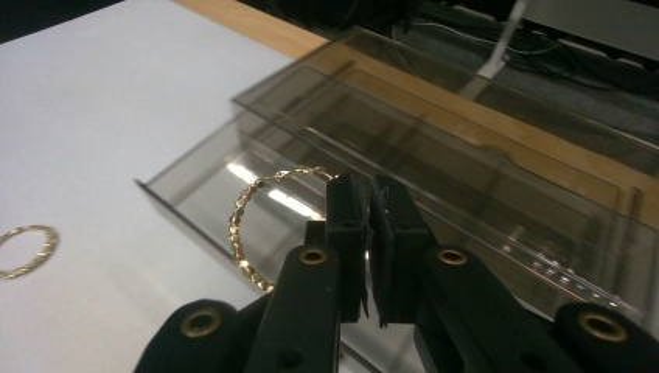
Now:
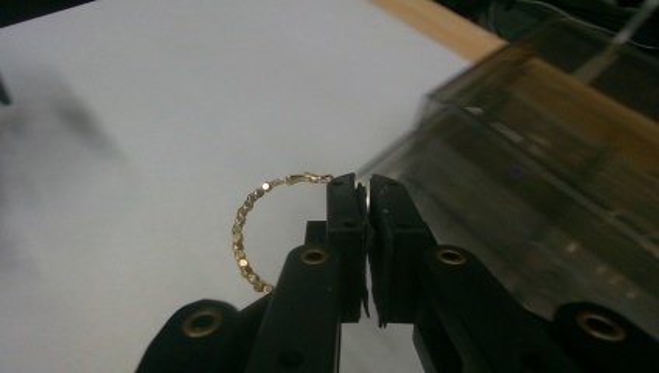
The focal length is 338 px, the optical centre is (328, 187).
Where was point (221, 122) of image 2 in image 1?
[91, 157]
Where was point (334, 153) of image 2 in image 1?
[202, 169]
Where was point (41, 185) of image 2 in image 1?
out of view
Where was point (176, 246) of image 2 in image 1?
[37, 279]
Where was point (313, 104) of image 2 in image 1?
[183, 129]
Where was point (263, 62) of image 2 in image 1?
[136, 98]
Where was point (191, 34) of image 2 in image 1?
[63, 81]
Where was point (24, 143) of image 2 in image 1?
out of view
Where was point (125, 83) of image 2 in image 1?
out of view
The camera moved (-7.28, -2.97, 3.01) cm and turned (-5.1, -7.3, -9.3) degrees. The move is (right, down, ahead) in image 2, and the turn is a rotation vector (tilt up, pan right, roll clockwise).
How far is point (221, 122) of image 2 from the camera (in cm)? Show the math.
Match in image 1: (91, 157)
Lens distortion: small
Without the rotation = (91, 157) rotated by (5.1, 7.3, 9.3) degrees = (157, 97)
Shift in x = 157 - 221 = -64 px
Pixels from centre = 157 - 328 = -171 px
Depth = (focal length * move right - pixels from centre * move ahead) / shift = (338 * (-7.28) - (-171) * 3.01) / (-64) = (-2460.64 - (-514.71)) / (-64) = -1945.93 / (-64) = 30.4 cm
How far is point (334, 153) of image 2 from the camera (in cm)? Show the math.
Match in image 1: (202, 169)
Lens distortion: small
Without the rotation = (202, 169) rotated by (5.1, 7.3, 9.3) degrees = (255, 124)
Shift in x = 255 - 334 = -79 px
Pixels from centre = 255 - 328 = -73 px
Depth = (focal length * move right - pixels from centre * move ahead) / shift = (338 * (-7.28) - (-73) * 3.01) / (-79) = (-2460.64 - (-219.73)) / (-79) = -2240.91 / (-79) = 28.4 cm
